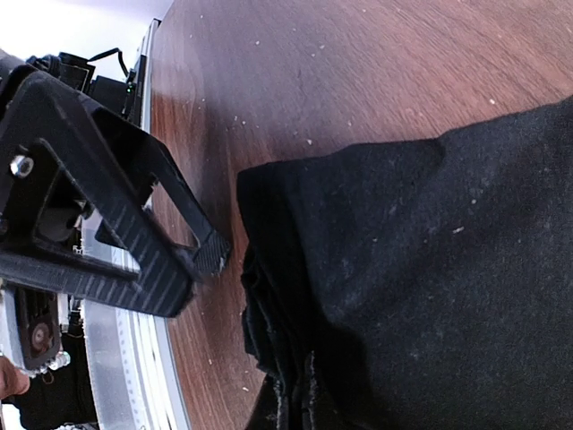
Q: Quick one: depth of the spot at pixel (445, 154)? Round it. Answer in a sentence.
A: The spot at pixel (445, 154) sits 7 cm from the camera.
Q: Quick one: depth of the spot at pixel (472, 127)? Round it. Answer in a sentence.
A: The spot at pixel (472, 127) sits 7 cm from the camera.
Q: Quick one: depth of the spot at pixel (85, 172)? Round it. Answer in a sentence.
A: The spot at pixel (85, 172) sits 7 cm from the camera.
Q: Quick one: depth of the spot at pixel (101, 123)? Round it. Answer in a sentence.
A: The spot at pixel (101, 123) sits 11 cm from the camera.
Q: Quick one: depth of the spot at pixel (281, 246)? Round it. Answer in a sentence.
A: The spot at pixel (281, 246) sits 11 cm from the camera.
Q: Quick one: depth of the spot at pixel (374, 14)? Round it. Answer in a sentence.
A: The spot at pixel (374, 14) sits 10 cm from the camera.
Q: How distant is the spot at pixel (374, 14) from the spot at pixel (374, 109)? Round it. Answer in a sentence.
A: A string stretched from the spot at pixel (374, 109) to the spot at pixel (374, 14) would measure 4 cm.
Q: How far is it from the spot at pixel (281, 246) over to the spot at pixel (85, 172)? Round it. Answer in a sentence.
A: distance from the spot at pixel (281, 246) to the spot at pixel (85, 172) is roughly 7 cm
